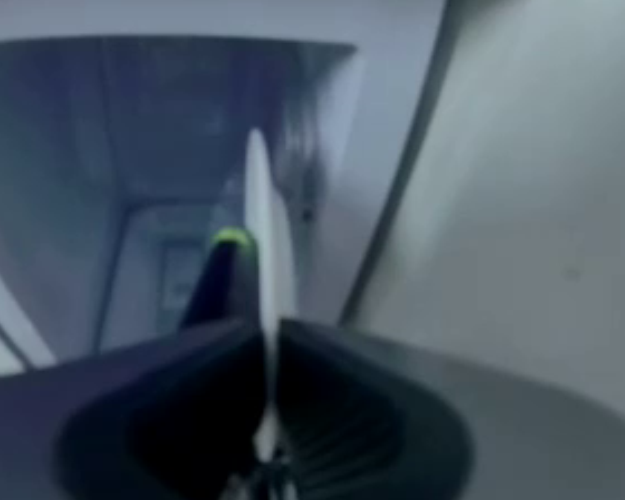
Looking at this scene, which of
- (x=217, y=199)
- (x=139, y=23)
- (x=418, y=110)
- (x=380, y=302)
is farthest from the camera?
(x=217, y=199)

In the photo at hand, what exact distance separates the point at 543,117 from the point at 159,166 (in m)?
0.415

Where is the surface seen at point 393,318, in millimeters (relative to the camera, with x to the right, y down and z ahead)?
(46, 39, 194)

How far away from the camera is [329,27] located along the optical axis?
0.319ft

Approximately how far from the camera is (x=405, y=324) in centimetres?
18.5

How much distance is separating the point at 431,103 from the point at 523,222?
6.6 centimetres

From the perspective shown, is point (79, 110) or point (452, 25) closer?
point (452, 25)

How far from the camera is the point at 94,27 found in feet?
0.244

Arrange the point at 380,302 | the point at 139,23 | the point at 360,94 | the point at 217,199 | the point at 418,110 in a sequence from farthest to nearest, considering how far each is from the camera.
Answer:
1. the point at 217,199
2. the point at 380,302
3. the point at 418,110
4. the point at 360,94
5. the point at 139,23

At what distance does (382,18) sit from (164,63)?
0.980 feet

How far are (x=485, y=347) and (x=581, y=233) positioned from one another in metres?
0.061

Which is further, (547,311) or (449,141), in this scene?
(449,141)

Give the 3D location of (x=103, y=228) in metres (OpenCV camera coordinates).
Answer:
(-0.236, -0.015, 0.343)

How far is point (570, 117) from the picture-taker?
82 mm

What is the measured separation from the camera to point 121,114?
0.330 m

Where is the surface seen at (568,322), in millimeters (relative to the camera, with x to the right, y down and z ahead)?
(79, 26, 96)

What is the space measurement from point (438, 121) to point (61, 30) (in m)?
0.149

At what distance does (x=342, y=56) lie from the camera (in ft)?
0.403

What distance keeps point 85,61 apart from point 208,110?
0.150 m

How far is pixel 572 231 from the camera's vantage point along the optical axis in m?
0.090

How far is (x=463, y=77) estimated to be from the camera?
0.117 meters

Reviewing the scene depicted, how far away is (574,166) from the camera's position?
8.5 cm

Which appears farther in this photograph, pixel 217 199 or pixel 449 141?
pixel 217 199
